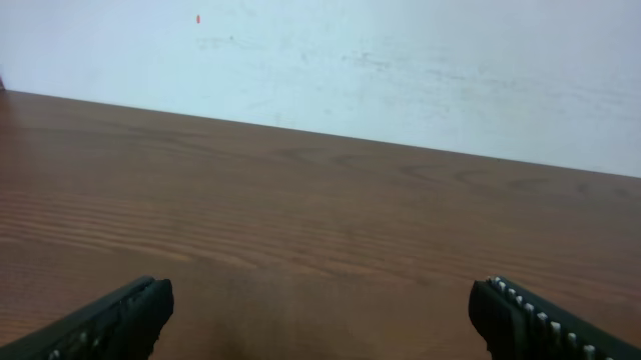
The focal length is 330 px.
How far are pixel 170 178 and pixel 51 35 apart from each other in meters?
0.360

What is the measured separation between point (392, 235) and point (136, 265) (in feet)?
0.893

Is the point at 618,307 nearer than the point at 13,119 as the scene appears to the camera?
Yes

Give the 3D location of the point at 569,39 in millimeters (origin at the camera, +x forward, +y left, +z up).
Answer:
(536, -410, 236)

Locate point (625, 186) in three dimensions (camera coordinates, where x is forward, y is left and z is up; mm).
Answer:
(623, -585, -11)

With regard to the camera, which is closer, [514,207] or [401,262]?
[401,262]

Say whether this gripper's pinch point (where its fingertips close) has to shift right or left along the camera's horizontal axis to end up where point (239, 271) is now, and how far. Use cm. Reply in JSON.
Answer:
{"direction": "left", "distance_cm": 7.9}

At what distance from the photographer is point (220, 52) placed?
1.774ft

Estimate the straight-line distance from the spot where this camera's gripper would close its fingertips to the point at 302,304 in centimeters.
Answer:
21.2

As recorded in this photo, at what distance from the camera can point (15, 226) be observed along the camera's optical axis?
31.7 cm

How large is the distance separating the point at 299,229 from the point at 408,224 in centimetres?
14.1

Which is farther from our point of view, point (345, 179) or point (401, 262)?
point (345, 179)

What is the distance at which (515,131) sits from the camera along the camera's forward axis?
0.619m

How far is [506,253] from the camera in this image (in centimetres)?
39.5

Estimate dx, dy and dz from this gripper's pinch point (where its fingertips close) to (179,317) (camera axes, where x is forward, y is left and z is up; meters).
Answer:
(0.167, 0.116, -0.078)

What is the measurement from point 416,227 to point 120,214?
34.5 centimetres

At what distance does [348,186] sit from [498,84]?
34.2cm

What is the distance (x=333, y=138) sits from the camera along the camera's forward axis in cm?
60.6

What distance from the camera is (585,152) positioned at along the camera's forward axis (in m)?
0.646

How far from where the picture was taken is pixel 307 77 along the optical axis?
56.2cm

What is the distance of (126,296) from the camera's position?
0.258ft

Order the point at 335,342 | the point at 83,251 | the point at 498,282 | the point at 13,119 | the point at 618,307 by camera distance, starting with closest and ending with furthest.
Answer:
the point at 498,282 < the point at 335,342 < the point at 83,251 < the point at 618,307 < the point at 13,119

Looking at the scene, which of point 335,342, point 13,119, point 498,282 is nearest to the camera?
point 498,282

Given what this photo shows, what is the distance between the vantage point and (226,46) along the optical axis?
1.759 feet

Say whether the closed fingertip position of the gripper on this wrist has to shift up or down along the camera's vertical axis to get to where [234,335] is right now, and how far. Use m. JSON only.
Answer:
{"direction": "down", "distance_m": 0.089}

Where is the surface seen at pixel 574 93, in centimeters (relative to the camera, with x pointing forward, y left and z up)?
(58.2, -45.5, 15.8)

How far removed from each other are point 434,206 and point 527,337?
40.0 cm
